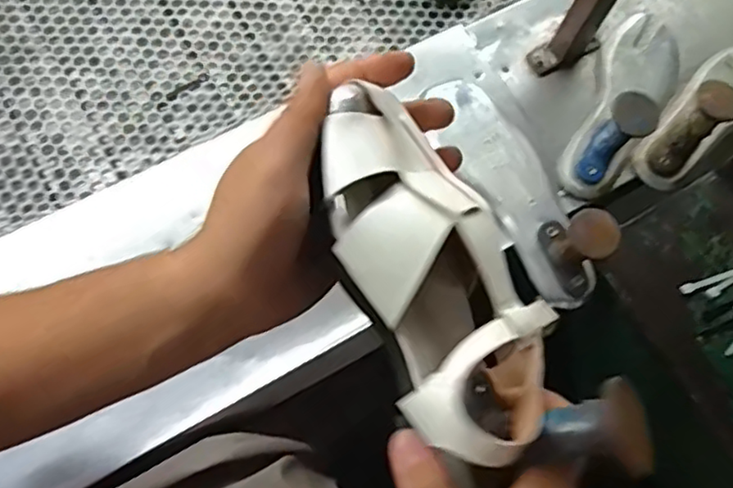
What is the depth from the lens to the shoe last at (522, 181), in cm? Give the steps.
Opposite edges: (444, 82), (588, 300)
Real span across the line of sight ~ 24.8 cm
Apparent span = sqrt((588 - 444)**2 + (300 - 82)**2) = 261 px
Focal length ~ 640 px
Distance = focal length * real span / apparent span = 640 * 24.8 / 261 = 60.8 cm
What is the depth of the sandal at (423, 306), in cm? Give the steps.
Opposite edges: (352, 81), (522, 456)
Real span across the line of sight ~ 22.3 cm
Apparent span = sqrt((522 - 352)**2 + (456 - 81)**2) = 412 px
Distance = focal length * real span / apparent span = 640 * 22.3 / 412 = 34.6 cm
